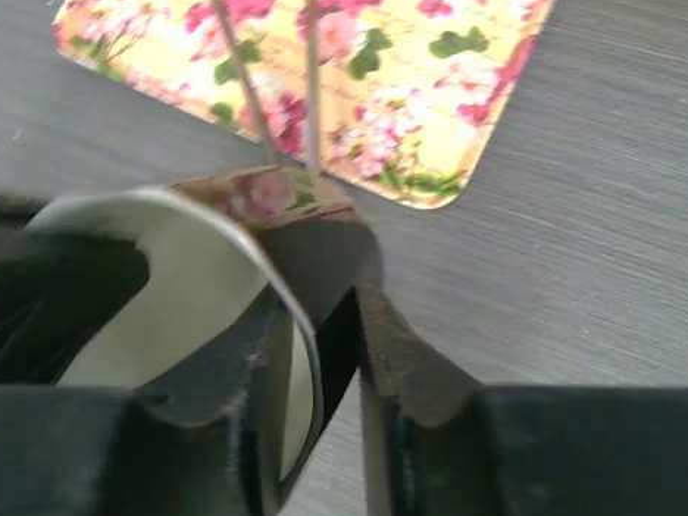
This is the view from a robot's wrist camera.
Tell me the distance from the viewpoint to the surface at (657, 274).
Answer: About 31.5 centimeters
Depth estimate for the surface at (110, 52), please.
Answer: About 37.9 centimeters
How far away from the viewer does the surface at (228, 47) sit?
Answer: About 36.4 centimeters
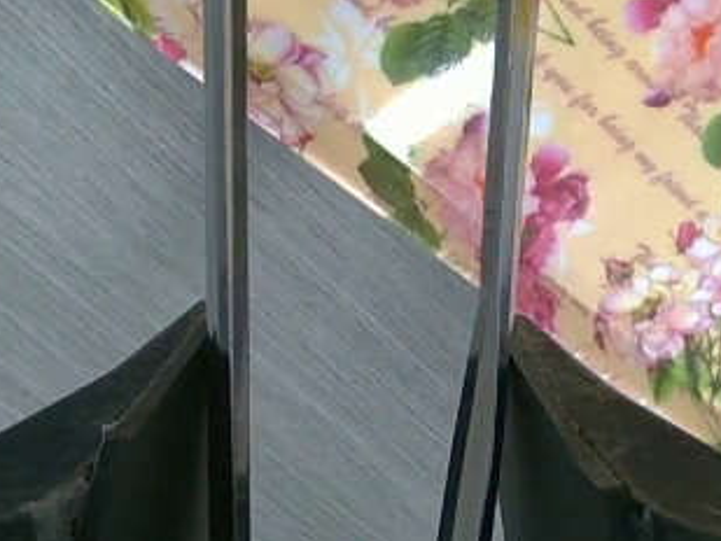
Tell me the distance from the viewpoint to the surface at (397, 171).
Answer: About 23.0 centimeters
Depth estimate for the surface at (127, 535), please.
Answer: About 8.9 centimeters
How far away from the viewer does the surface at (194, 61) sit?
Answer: About 20.2 centimeters
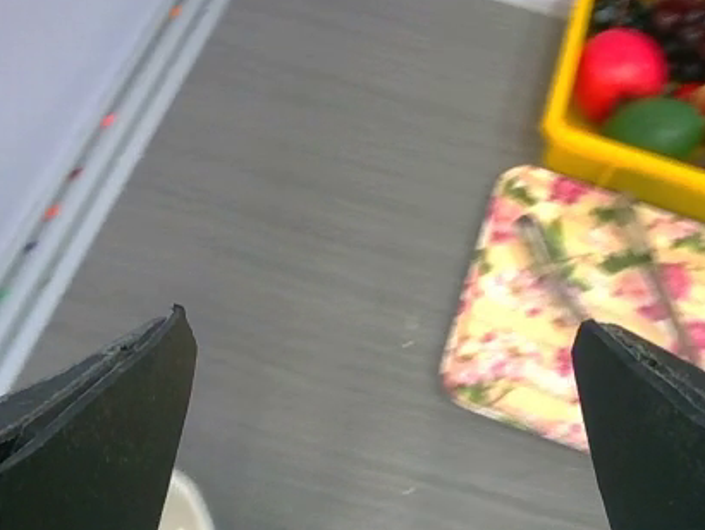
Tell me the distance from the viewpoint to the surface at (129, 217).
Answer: About 51.9 centimeters
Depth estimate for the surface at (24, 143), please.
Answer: About 53.3 centimeters
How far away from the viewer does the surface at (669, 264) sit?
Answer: About 52.5 centimeters
